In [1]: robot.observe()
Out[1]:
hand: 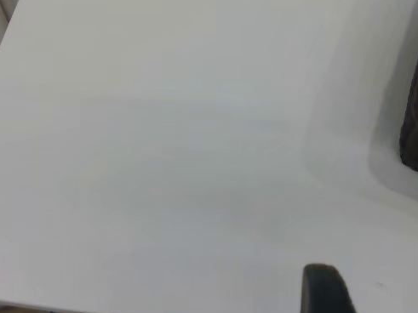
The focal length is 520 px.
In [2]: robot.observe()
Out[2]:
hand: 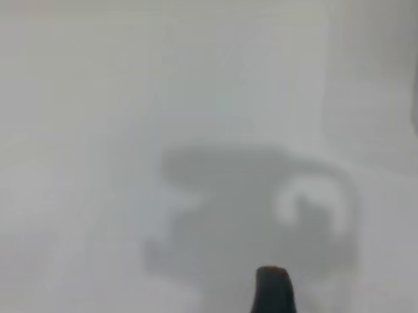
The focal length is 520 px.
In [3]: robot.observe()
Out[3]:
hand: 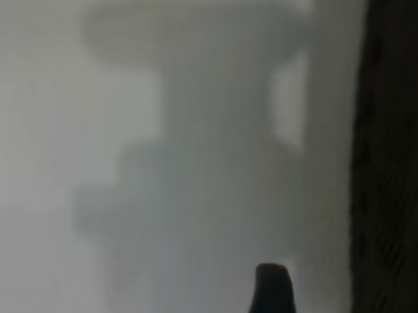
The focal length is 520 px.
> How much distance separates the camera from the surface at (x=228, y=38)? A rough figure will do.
0.26 meters
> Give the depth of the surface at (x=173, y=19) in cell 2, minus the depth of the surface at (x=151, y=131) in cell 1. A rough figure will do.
-0.12 meters
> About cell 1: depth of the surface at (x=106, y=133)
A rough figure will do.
0.55 meters
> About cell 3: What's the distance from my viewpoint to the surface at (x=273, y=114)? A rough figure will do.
0.27 meters
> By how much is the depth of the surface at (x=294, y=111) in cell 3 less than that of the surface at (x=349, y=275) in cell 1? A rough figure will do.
0.21 meters
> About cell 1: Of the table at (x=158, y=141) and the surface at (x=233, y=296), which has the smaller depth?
The surface at (x=233, y=296)
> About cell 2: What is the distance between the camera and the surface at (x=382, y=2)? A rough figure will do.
0.42 meters
